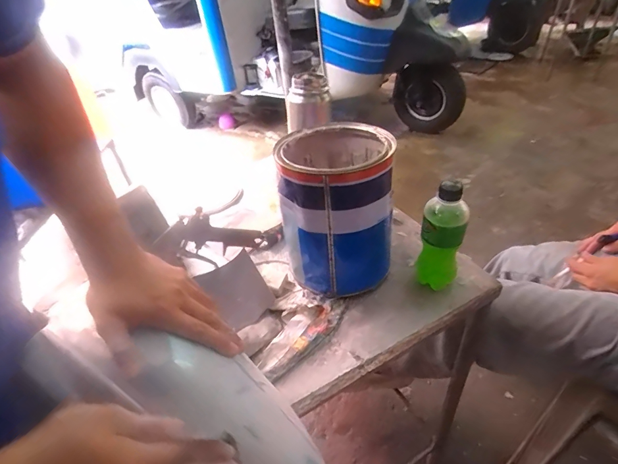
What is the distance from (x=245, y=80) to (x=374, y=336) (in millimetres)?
2384

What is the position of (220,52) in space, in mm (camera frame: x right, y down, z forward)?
(-586, -1183, 2483)

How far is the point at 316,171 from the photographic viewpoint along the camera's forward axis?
1.509ft

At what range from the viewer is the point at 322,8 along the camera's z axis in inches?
76.80

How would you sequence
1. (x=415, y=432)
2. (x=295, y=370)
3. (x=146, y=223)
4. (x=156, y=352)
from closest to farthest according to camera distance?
(x=156, y=352) → (x=295, y=370) → (x=146, y=223) → (x=415, y=432)

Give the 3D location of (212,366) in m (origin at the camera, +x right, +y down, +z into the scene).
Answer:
(-0.103, 0.143, 0.401)

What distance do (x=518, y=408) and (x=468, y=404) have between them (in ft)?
0.449

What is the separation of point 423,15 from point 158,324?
7.554 ft

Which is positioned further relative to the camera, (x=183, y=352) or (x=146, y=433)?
(x=183, y=352)

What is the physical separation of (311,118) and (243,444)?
1.668 ft

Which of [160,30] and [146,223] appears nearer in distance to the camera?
[146,223]

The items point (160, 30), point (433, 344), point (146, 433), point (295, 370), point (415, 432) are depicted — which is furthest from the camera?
point (160, 30)

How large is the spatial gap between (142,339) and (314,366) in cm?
21.1

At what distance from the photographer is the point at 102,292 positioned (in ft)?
1.307

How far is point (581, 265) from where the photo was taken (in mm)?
733

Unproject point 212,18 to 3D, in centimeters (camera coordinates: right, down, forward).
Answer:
(-58.8, -130.3, 230.4)

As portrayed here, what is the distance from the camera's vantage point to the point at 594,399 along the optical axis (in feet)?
2.166

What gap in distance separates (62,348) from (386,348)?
1.230ft

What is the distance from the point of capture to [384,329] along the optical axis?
523 millimetres

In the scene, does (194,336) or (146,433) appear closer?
(146,433)

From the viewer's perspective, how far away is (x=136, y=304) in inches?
15.63

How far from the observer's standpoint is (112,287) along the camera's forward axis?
0.402 meters

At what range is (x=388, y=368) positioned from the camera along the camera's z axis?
2.899 feet
